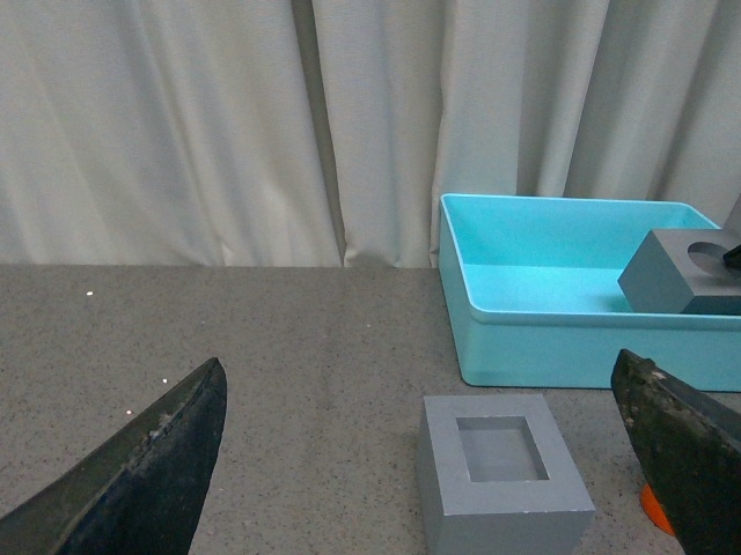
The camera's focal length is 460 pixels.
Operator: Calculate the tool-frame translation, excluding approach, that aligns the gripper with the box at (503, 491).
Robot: Right 7.0 cm; down 17.9 cm
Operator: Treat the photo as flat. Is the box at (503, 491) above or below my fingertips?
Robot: Below
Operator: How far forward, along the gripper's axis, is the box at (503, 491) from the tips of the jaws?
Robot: Roughly 9.8 cm
